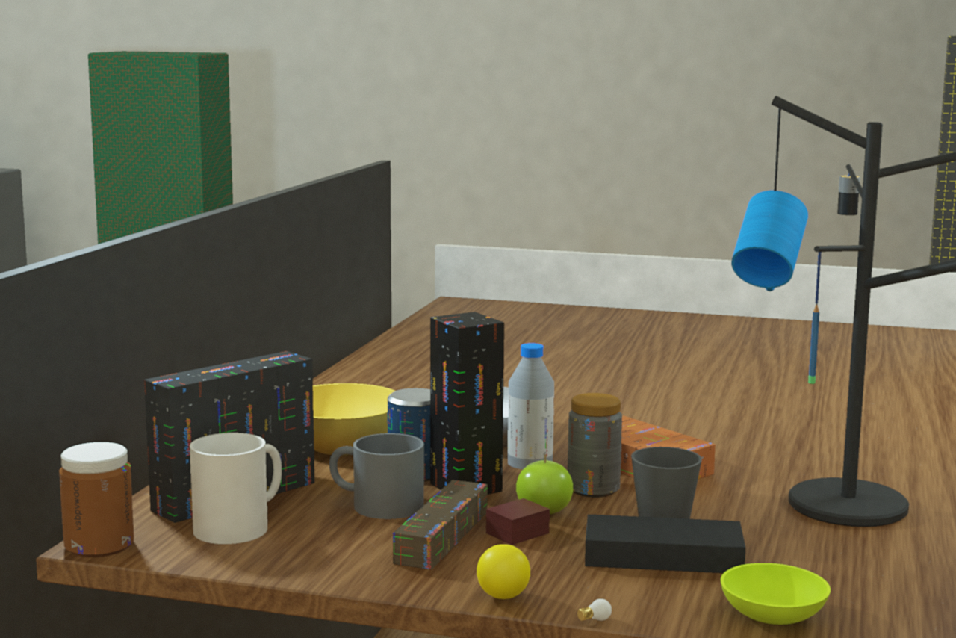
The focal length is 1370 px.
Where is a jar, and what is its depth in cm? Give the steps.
Location: (594, 444)
Edge pixels: (593, 497), (596, 393)
Apparent size = sqrt((596 - 593)**2 + (497 - 393)**2) = 104 px
Real size ~ 13.2 cm
Distance from the camera = focal length * real size / apparent size = 1370 * 13.2 / 104 = 173.9 cm
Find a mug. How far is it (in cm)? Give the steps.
Location: (773, 232)
Edge pixels: (756, 286), (784, 192)
Apparent size = sqrt((784 - 756)**2 + (286 - 192)**2) = 98 px
Real size ~ 12.0 cm
Distance from the camera = focal length * real size / apparent size = 1370 * 12.0 / 98 = 167.8 cm
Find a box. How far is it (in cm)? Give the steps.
Location: (439, 524)
Edge pixels: (422, 506), (458, 542)
Apparent size = sqrt((458 - 422)**2 + (542 - 506)**2) = 51 px
Real size ~ 5.8 cm
Distance from the camera = focal length * real size / apparent size = 1370 * 5.8 / 51 = 155.8 cm
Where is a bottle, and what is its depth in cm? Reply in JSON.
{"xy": [530, 409], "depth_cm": 184.1}
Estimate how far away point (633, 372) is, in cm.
236.6
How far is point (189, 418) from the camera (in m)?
1.647
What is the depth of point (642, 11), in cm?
468.1
